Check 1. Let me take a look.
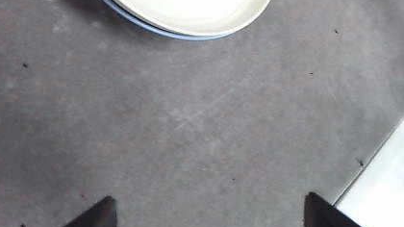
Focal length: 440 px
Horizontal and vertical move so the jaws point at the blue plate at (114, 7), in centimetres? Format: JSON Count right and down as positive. {"right_cm": -7.6, "down_cm": -2.2}
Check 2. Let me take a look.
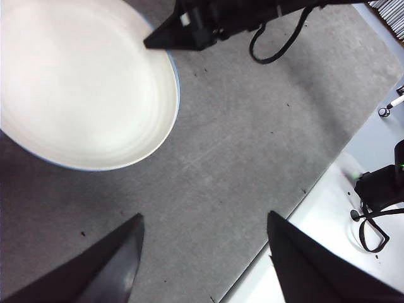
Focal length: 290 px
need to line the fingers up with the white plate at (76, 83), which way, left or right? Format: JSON {"estimate": "left"}
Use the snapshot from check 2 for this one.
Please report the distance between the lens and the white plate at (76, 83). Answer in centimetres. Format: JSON {"estimate_cm": 28.0}
